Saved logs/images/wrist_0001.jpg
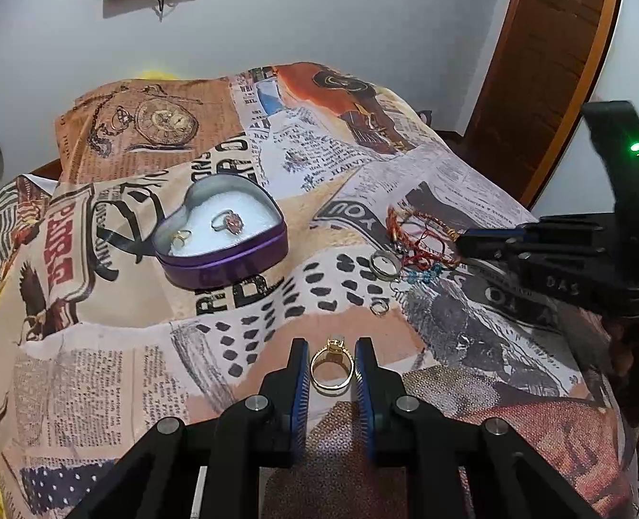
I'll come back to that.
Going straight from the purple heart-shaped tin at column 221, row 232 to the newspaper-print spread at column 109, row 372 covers 13.1 cm.
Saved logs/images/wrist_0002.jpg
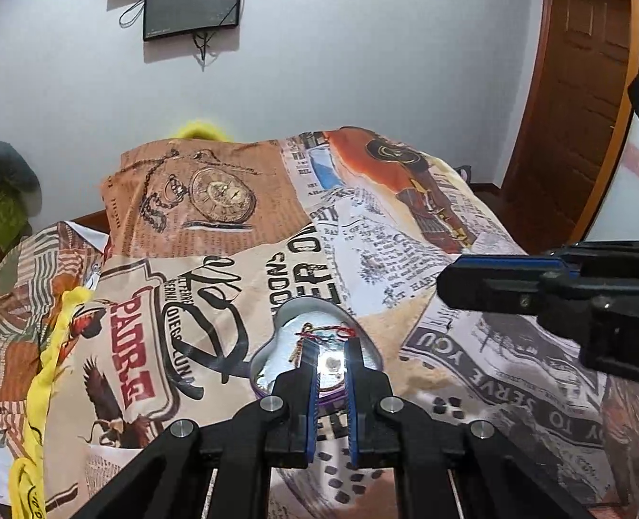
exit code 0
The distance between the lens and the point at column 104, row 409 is 17.8 cm.
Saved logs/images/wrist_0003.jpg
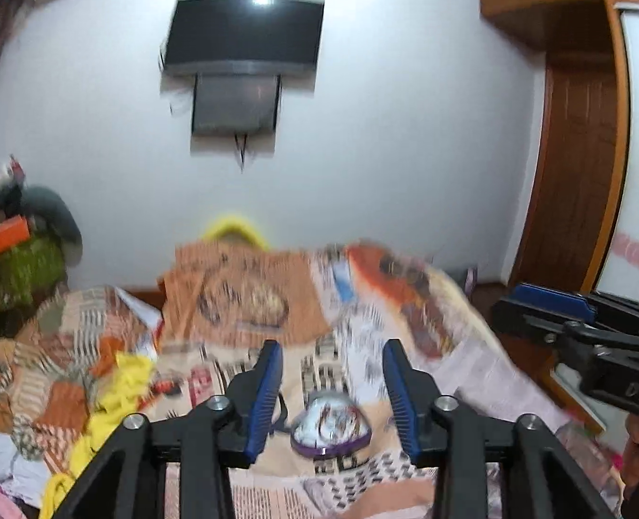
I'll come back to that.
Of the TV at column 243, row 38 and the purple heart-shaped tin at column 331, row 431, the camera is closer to the purple heart-shaped tin.
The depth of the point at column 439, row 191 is 168.8 cm.
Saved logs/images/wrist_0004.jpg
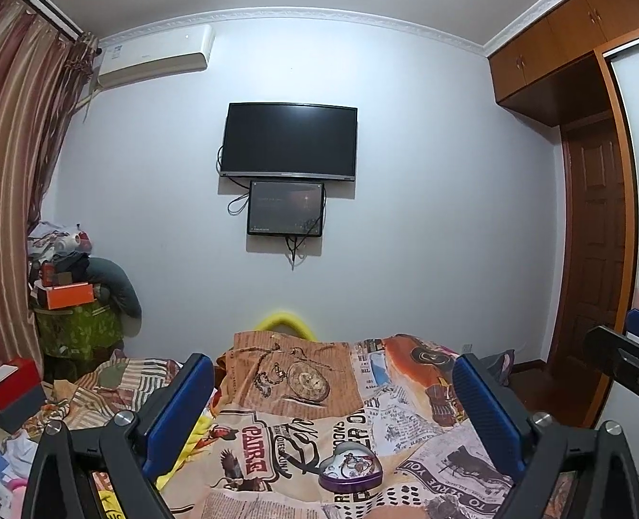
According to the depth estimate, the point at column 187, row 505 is 29.7 cm from the camera.
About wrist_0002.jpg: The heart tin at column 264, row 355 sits 22.0 cm from the camera.
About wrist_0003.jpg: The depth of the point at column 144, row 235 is 134.0 cm.
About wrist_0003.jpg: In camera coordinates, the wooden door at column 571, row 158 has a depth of 136.9 cm.
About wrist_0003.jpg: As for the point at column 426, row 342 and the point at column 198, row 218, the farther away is the point at column 198, row 218.
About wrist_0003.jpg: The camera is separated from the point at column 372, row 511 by 20.6 cm.
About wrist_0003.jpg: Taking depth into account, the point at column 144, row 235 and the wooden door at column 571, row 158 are 271.5 cm apart.
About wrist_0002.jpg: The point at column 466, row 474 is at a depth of 5.2 cm.
